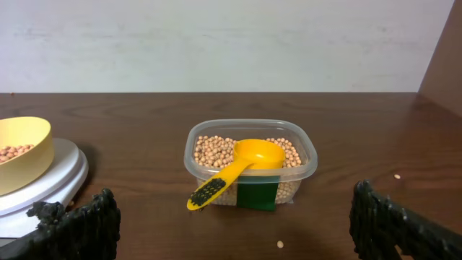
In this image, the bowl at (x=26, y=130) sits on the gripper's left.
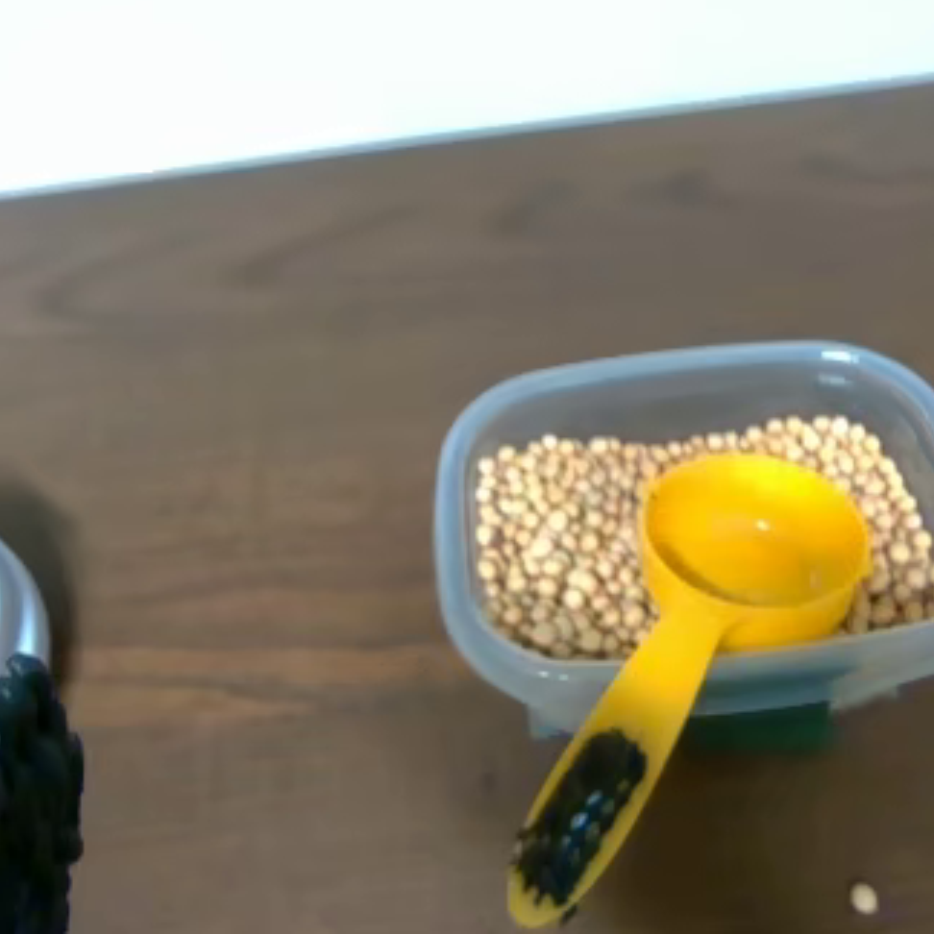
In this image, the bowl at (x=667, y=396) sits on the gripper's right.
